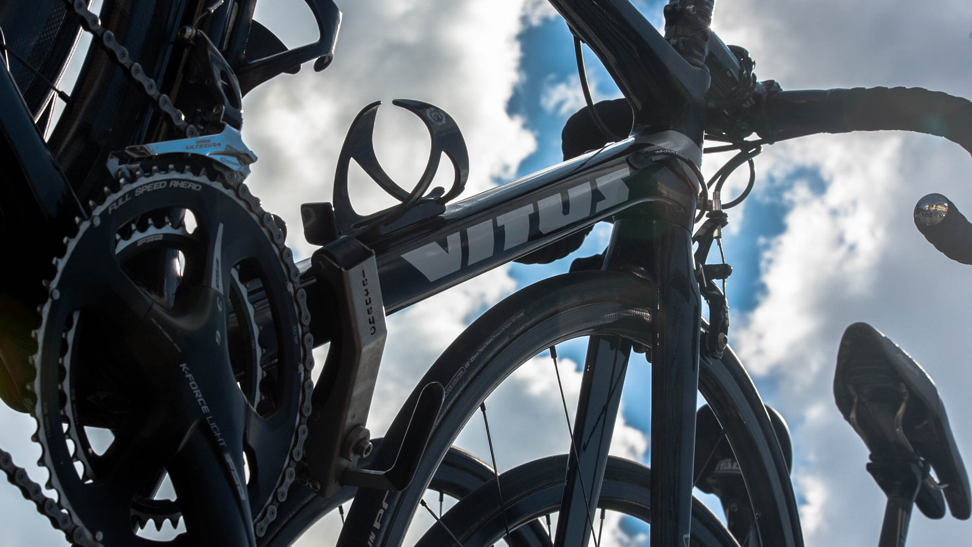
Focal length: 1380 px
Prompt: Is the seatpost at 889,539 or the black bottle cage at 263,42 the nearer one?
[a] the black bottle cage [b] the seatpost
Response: a

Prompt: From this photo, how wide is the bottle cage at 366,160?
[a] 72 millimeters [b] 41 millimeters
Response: a

